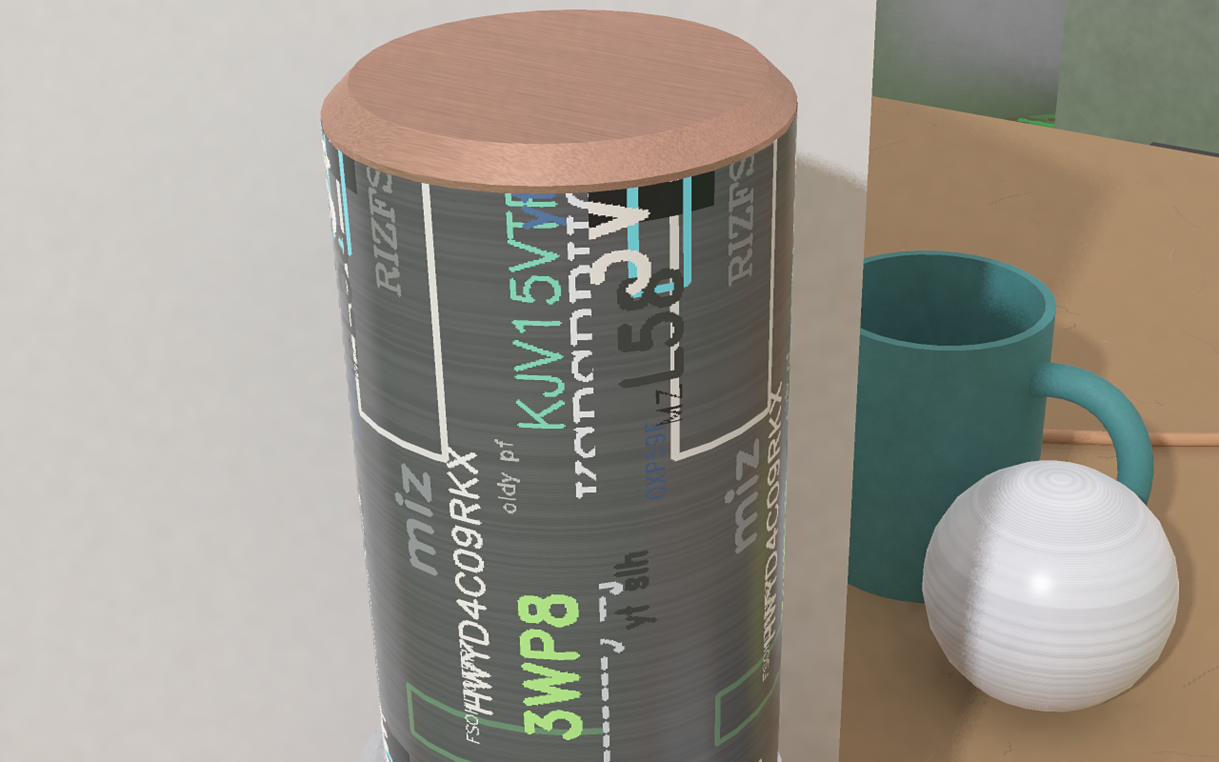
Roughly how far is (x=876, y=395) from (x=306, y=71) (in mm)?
245

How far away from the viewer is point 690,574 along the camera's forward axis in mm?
254

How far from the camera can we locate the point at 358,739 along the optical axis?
37.3 centimetres

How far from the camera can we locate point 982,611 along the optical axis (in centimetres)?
45.8

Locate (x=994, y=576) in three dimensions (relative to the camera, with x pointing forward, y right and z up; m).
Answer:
(0.456, 0.098, -0.050)

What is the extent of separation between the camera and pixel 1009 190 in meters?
0.82

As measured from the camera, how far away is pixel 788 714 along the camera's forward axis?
439 millimetres

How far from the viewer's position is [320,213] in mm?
319

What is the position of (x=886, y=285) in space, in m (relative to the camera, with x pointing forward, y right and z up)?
(0.554, 0.085, 0.029)

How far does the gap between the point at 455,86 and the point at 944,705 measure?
0.987 feet

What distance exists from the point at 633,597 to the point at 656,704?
0.065 feet

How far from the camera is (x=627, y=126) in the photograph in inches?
8.97

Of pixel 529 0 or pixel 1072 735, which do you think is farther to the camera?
pixel 1072 735

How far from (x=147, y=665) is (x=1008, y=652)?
0.732 ft

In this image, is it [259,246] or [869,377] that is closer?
[259,246]

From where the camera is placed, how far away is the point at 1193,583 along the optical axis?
0.54 metres

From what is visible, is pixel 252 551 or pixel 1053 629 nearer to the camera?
pixel 252 551

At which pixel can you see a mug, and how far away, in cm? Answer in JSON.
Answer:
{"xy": [956, 402], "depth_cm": 50.1}
